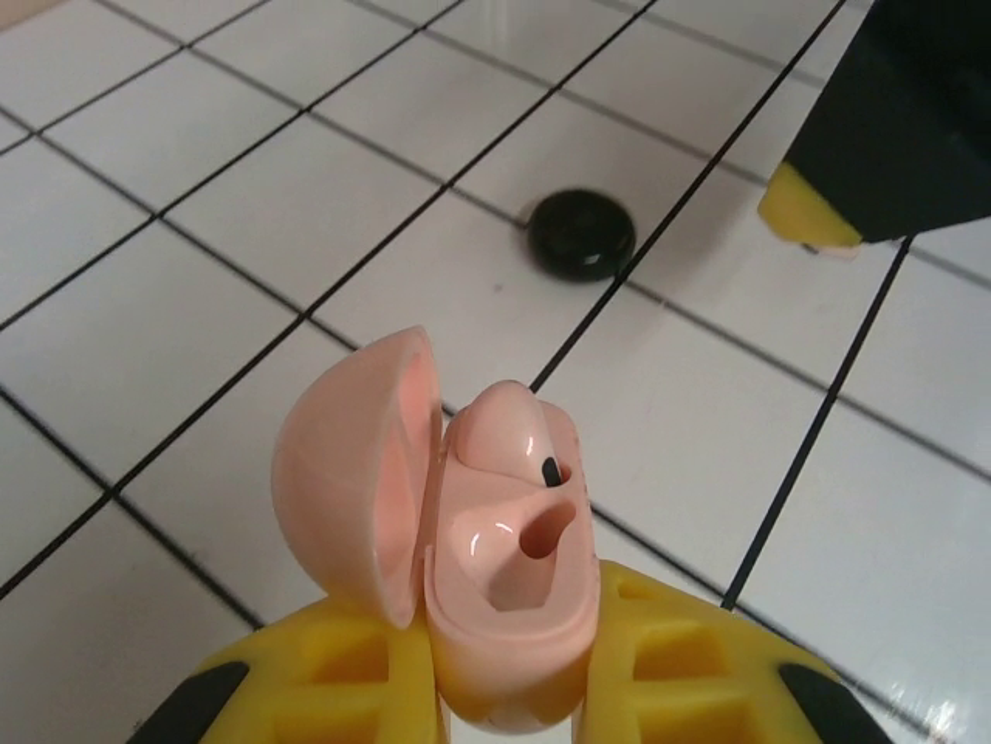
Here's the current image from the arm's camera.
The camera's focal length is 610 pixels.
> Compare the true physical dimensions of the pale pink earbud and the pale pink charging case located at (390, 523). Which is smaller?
the pale pink earbud
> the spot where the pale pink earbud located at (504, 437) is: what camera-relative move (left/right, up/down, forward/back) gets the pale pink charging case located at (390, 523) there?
13 millimetres to the right; 8 millimetres up; 13 millimetres forward
